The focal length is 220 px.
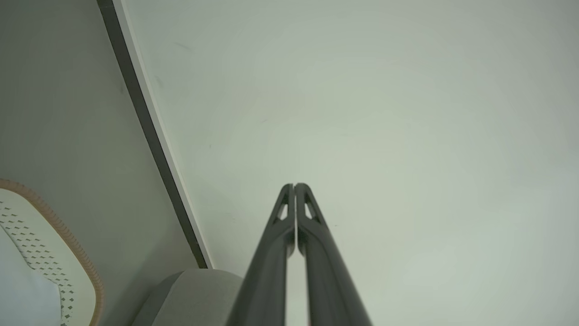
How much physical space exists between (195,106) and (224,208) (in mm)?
366

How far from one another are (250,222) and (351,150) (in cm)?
45.2

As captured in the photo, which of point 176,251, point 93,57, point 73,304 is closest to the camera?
point 73,304

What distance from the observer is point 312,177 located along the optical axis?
2.359 feet

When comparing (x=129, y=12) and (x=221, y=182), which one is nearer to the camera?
(x=129, y=12)

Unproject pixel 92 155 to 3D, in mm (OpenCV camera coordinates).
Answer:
(-466, -40, 502)

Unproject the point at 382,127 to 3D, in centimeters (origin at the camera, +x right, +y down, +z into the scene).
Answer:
(26.2, -12.8, 62.7)

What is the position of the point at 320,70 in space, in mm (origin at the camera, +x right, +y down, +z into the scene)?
(78, -262, 564)

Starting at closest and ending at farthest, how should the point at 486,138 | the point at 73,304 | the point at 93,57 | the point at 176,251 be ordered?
the point at 73,304, the point at 93,57, the point at 486,138, the point at 176,251

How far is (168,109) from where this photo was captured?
634mm

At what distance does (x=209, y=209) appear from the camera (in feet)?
2.66

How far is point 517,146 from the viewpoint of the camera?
2.049 feet

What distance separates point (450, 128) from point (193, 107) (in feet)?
2.41

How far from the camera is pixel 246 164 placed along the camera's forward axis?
0.71 m

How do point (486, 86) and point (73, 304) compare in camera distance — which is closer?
point (73, 304)

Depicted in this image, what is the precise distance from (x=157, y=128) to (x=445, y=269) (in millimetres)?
1198

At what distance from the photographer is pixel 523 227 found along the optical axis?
0.77 m

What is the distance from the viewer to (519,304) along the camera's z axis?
0.98 metres

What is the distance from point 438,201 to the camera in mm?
736

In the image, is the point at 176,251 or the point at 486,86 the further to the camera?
the point at 176,251

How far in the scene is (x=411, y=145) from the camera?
2.130 ft

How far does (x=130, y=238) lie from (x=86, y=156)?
25.6cm

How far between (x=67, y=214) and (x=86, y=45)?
38.2 centimetres
